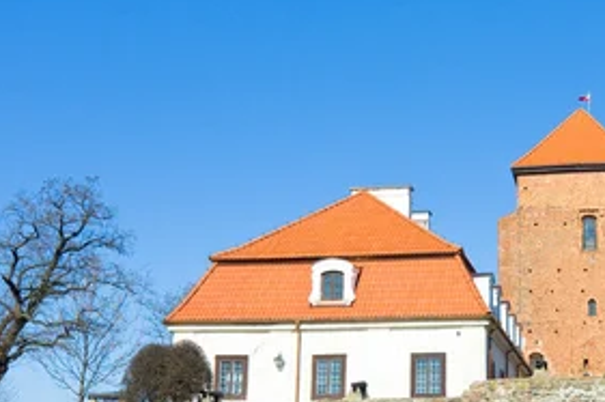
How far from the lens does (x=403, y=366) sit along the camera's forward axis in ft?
92.0

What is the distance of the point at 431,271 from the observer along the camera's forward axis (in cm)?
2928

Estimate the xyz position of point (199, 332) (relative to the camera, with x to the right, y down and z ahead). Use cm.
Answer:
(-248, 319, 2942)

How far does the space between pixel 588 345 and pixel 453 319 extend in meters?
12.0

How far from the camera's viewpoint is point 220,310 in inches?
1167

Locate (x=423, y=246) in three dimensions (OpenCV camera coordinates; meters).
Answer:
(3.02, 1.14, 29.84)

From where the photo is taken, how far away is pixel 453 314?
91.3 feet

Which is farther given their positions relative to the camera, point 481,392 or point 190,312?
point 190,312

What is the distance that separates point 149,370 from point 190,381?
0.92m

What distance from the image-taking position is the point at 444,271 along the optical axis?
95.7ft

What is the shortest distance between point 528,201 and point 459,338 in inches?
528

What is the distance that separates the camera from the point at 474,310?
27.7m

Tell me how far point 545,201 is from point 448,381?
45.5 ft

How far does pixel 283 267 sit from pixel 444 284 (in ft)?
14.0

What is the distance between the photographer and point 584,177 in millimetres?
39759

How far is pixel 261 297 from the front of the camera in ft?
97.8

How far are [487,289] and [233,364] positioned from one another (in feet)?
22.2

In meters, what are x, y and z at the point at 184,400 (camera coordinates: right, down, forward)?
(-2.61, 4.46, 26.98)

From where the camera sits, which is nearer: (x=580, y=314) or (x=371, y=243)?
(x=371, y=243)

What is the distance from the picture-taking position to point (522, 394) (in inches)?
967

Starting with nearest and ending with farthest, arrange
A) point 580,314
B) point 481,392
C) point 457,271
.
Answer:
point 481,392
point 457,271
point 580,314

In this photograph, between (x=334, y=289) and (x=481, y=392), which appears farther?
(x=334, y=289)

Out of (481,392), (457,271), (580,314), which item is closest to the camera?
(481,392)
